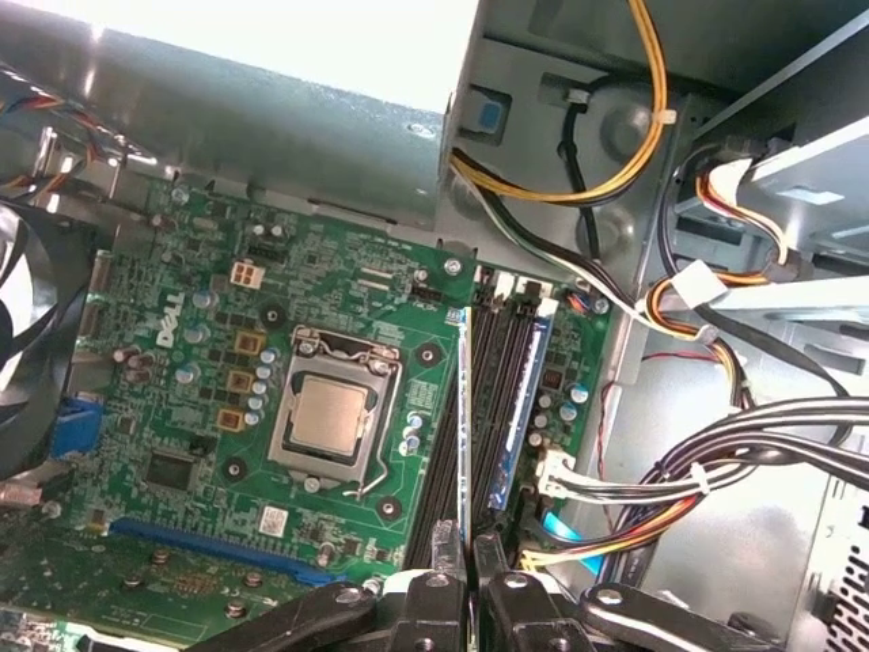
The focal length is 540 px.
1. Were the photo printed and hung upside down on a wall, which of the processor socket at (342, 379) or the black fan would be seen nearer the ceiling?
The processor socket.
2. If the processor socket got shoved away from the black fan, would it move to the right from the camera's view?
Yes.
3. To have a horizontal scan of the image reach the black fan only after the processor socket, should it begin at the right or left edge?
Right.
